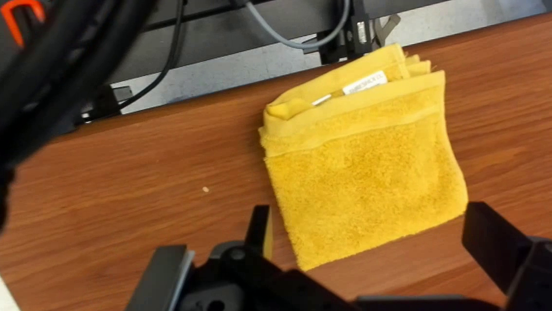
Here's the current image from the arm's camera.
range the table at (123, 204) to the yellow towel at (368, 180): 22.5 centimetres
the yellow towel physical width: 18.3 centimetres
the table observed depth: 31.8 centimetres
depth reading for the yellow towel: 34.6 centimetres
